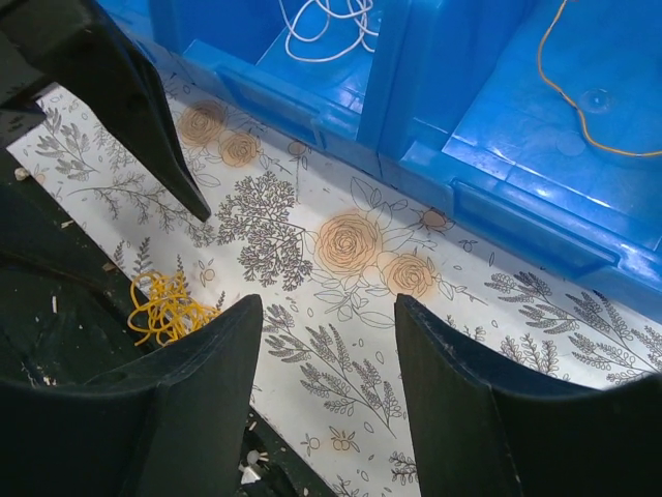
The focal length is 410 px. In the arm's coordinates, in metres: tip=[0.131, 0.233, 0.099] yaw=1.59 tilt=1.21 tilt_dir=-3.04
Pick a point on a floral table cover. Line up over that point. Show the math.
Floral table cover: pixel (304, 233)
Spot straight below the gripper: (362, 335)
Offset right in the picture ≈ -0.035 m
Offset up in the picture ≈ 0.064 m
Picture right, in the arm's axes = (cos(yaw), sin(yaw)) = (cos(1.59), sin(1.59)) = (-0.019, 1.000)
Picture up, in the arm's axes = (-sin(yaw), cos(yaw)) = (-1.000, -0.019)
Move = offset right × picture right + offset up × picture up = -0.035 × (-0.019, 1.000) + 0.064 × (-1.000, -0.019) = (-0.063, -0.036) m
Target = tip + move = (0.131, 0.233) + (-0.063, -0.036) = (0.068, 0.197) m
Length of the move = √((-0.063)² + (-0.036)²) = 0.073 m
Lined up before the move (within 0.02 m)? 0.073 ≥ 0.02, so no
